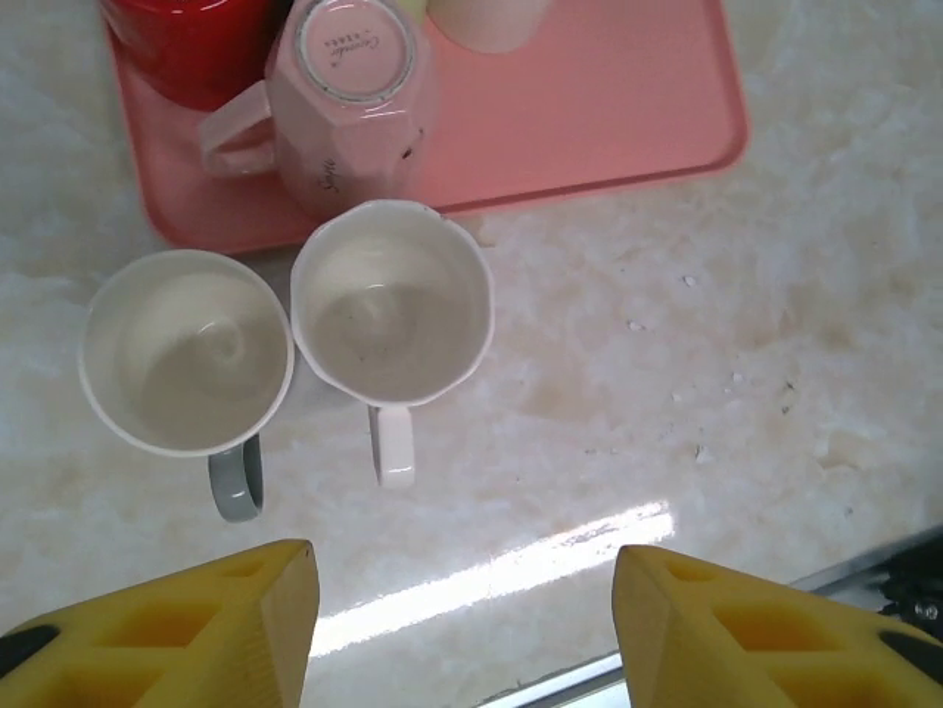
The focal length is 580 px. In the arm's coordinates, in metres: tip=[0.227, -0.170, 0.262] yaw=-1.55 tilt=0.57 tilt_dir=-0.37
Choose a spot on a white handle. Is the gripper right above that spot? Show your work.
White handle: at (391, 424)
Where the gripper would land: (379, 467)
Offset right in the image ~ 0.004 m
Offset up in the image ~ 0.018 m
Image right, in the arm's axes = (cos(yaw), sin(yaw)) = (cos(-1.55), sin(-1.55)) = (0.021, -1.000)
Image up, in the arm's axes = (-sin(yaw), cos(yaw)) = (1.000, 0.021)
Move = offset right * image right + offset up * image up = 0.004 * (0.021, -1.000) + 0.018 * (1.000, 0.021) = (0.018, -0.004) m
Target = tip + move = (0.227, -0.170) + (0.018, -0.004) = (0.245, -0.174) m
Distance to move = sqrt(0.018**2 + (-0.004)**2) = 0.018 m
Lined up (within 0.02 m)? 0.018 < 0.02, so yes
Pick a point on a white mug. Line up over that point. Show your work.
White mug: at (391, 279)
Where the gripper would land: (379, 467)
Offset right in the image ~ 0.013 m
Offset up in the image ~ 0.097 m
Image right, in the arm's axes = (cos(yaw), sin(yaw)) = (cos(-1.55), sin(-1.55)) = (0.021, -1.000)
Image up, in the arm's axes = (-sin(yaw), cos(yaw)) = (1.000, 0.021)
Move = offset right * image right + offset up * image up = 0.013 * (0.021, -1.000) + 0.097 * (1.000, 0.021) = (0.097, -0.011) m
Target = tip + move = (0.227, -0.170) + (0.097, -0.011) = (0.324, -0.181) m
Distance to move = sqrt(0.097**2 + (-0.011)**2) = 0.098 m
Lined up before the move (within 0.02 m)? 0.098 >= 0.02, so no
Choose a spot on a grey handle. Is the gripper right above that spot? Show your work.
Grey handle: at (237, 486)
Where the gripper would land: (379, 467)
Offset right in the image ~ -0.058 m
Offset up in the image ~ -0.008 m
Image right, in the arm's axes = (cos(yaw), sin(yaw)) = (cos(-1.55), sin(-1.55)) = (0.021, -1.000)
Image up, in the arm's axes = (-sin(yaw), cos(yaw)) = (1.000, 0.021)
Move = offset right * image right + offset up * image up = -0.058 * (0.021, -1.000) + (-0.008) * (1.000, 0.021) = (-0.009, 0.058) m
Target = tip + move = (0.227, -0.170) + (-0.009, 0.058) = (0.218, -0.112) m
Distance to move = sqrt((-0.009)**2 + 0.058**2) = 0.059 m
Lined up (within 0.02 m)? 0.059 >= 0.02, so no
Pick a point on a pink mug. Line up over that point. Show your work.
Pink mug: at (339, 118)
Where the gripper would land: (379, 467)
Offset right in the image ~ -0.019 m
Offset up in the image ~ 0.140 m
Image right, in the arm's axes = (cos(yaw), sin(yaw)) = (cos(-1.55), sin(-1.55)) = (0.021, -1.000)
Image up, in the arm's axes = (-sin(yaw), cos(yaw)) = (1.000, 0.021)
Move = offset right * image right + offset up * image up = -0.019 * (0.021, -1.000) + 0.140 * (1.000, 0.021) = (0.140, 0.022) m
Target = tip + move = (0.227, -0.170) + (0.140, 0.022) = (0.367, -0.148) m
Distance to move = sqrt(0.140**2 + 0.022**2) = 0.142 m
Lined up before the move (within 0.02 m)? 0.142 >= 0.02, so no
